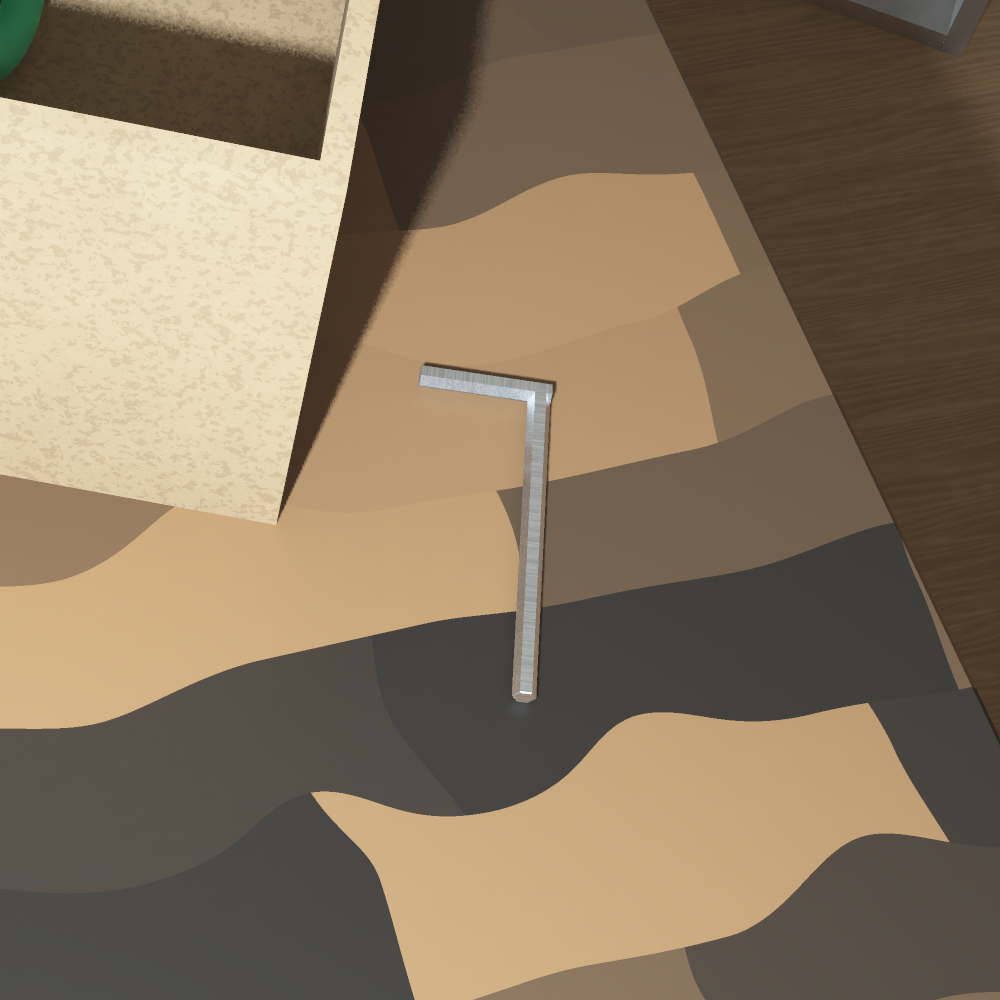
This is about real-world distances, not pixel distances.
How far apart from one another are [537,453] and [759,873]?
11.0 centimetres

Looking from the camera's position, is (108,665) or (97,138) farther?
(108,665)

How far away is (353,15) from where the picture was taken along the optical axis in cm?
49.6

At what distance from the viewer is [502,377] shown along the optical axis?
0.600m

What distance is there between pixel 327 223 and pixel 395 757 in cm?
12.6

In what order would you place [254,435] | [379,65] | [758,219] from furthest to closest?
[758,219] → [379,65] → [254,435]

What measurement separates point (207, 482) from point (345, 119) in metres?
0.110

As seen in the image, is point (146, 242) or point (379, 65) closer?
point (146, 242)

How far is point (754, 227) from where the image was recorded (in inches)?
25.40

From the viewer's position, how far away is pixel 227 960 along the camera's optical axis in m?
0.517

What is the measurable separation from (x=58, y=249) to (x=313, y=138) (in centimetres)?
14.4

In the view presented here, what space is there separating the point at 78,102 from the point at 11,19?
0.083ft

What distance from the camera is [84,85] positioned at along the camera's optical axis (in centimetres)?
62.5

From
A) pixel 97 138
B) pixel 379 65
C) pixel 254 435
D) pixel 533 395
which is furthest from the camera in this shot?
pixel 379 65

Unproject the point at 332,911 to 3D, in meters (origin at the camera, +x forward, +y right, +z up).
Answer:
(0.527, -0.034, -0.085)

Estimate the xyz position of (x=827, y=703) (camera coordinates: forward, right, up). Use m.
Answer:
(0.575, 0.074, -0.046)

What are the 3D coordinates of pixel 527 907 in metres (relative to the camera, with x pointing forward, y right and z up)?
(0.535, 0.006, -0.085)

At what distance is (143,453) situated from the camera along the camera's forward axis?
1.817ft

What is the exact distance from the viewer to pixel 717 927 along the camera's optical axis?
54.1 centimetres

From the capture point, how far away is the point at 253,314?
0.508m

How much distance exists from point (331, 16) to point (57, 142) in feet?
0.638

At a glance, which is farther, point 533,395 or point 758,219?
point 758,219

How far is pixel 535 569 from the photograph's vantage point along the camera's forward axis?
574mm
